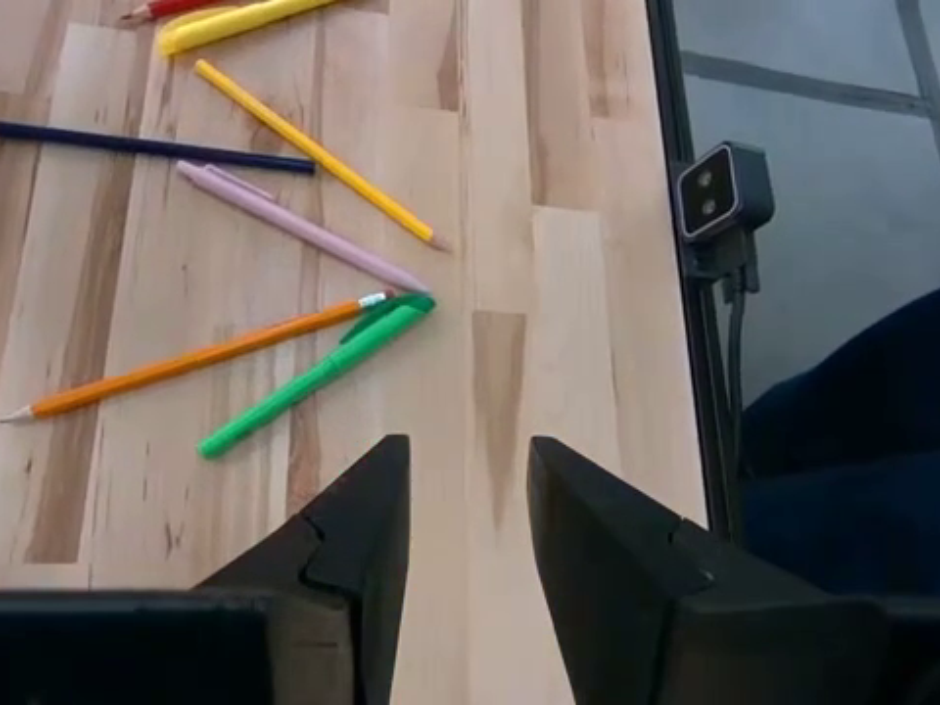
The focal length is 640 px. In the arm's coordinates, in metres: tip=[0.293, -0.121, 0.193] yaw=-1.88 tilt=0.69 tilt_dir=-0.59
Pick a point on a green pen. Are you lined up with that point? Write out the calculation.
Green pen: at (392, 316)
Going straight down, the gripper lands at: (345, 530)
Error right in the image ≈ 0.019 m
Error up in the image ≈ 0.107 m
Image right, in the arm's axes = (cos(yaw), sin(yaw)) = (cos(-1.88), sin(-1.88)) = (-0.304, -0.953)
Image up, in the arm's axes = (-sin(yaw), cos(yaw)) = (0.953, -0.304)
Move = error right × image right + error up × image up = 0.019 × (-0.304, -0.953) + 0.107 × (0.953, -0.304) = (0.096, -0.051) m
Target = tip + move = (0.293, -0.121) + (0.096, -0.051) = (0.389, -0.172) m
Distance to move = √(0.096² + (-0.051)²) = 0.109 m
Lined up (within 0.02 m)? 0.109 ≥ 0.02, so no
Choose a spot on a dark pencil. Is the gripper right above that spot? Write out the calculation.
Dark pencil: at (14, 130)
Going straight down, the gripper lands at: (345, 530)
Error right in the image ≈ -0.176 m
Error up in the image ≈ 0.193 m
Image right, in the arm's axes = (cos(yaw), sin(yaw)) = (cos(-1.88), sin(-1.88)) = (-0.304, -0.953)
Image up, in the arm's axes = (-sin(yaw), cos(yaw)) = (0.953, -0.304)
Move = error right × image right + error up × image up = -0.176 × (-0.304, -0.953) + 0.193 × (0.953, -0.304) = (0.237, 0.109) m
Target = tip + move = (0.293, -0.121) + (0.237, 0.109) = (0.530, -0.012) m
Distance to move = √(0.237² + 0.109²) = 0.261 m
Lined up (within 0.02 m)? 0.261 ≥ 0.02, so no
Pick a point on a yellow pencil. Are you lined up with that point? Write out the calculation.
Yellow pencil: at (206, 69)
Going straight down, the gripper lands at: (345, 530)
Error right in the image ≈ -0.088 m
Error up in the image ≈ 0.246 m
Image right, in the arm's axes = (cos(yaw), sin(yaw)) = (cos(-1.88), sin(-1.88)) = (-0.304, -0.953)
Image up, in the arm's axes = (-sin(yaw), cos(yaw)) = (0.953, -0.304)
Move = error right × image right + error up × image up = -0.088 × (-0.304, -0.953) + 0.246 × (0.953, -0.304) = (0.261, 0.009) m
Target = tip + move = (0.293, -0.121) + (0.261, 0.009) = (0.554, -0.112) m
Distance to move = √(0.261² + 0.009²) = 0.261 m
Lined up (within 0.02 m)? 0.261 ≥ 0.02, so no
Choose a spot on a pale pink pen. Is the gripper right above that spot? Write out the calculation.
Pale pink pen: at (214, 179)
Going straight down, the gripper lands at: (345, 530)
Error right in the image ≈ -0.077 m
Error up in the image ≈ 0.178 m
Image right, in the arm's axes = (cos(yaw), sin(yaw)) = (cos(-1.88), sin(-1.88)) = (-0.304, -0.953)
Image up, in the arm's axes = (-sin(yaw), cos(yaw)) = (0.953, -0.304)
Move = error right × image right + error up × image up = -0.077 × (-0.304, -0.953) + 0.178 × (0.953, -0.304) = (0.193, 0.019) m
Target = tip + move = (0.293, -0.121) + (0.193, 0.019) = (0.486, -0.102) m
Distance to move = √(0.193² + 0.019²) = 0.194 m
Lined up (within 0.02 m)? 0.194 ≥ 0.02, so no
